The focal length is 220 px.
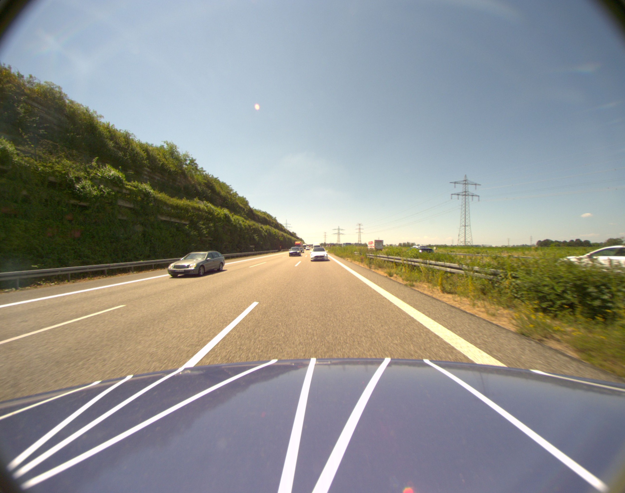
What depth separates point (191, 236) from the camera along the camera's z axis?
27.5 metres

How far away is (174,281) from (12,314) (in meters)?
5.58

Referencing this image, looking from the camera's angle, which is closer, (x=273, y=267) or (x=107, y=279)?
(x=107, y=279)

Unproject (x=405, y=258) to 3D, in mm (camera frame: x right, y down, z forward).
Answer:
(4786, 517, 11475)

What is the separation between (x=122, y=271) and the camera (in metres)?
17.2

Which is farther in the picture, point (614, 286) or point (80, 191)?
point (80, 191)

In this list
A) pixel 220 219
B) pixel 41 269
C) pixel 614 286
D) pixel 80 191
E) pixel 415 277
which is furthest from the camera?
pixel 220 219

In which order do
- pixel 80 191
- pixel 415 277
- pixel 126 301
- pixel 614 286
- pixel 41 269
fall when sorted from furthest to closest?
pixel 80 191
pixel 41 269
pixel 415 277
pixel 126 301
pixel 614 286

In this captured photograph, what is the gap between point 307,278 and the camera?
11423mm

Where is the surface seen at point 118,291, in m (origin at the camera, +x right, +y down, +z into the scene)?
(-8.25, 1.79, 9.27)

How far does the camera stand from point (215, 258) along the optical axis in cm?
1508

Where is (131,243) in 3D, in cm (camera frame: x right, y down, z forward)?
(-1541, -49, 1857)

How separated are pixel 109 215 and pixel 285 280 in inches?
661

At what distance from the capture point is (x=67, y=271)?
1117 cm

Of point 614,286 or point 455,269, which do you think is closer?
point 614,286

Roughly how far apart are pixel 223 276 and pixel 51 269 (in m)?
9.51

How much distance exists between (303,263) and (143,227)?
16.1 metres

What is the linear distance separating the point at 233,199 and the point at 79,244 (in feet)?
160

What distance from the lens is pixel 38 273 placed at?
32.8ft

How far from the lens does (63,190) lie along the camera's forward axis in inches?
578

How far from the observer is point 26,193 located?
1266 centimetres

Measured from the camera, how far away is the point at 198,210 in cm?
3182

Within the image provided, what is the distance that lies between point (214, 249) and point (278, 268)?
67.0 feet
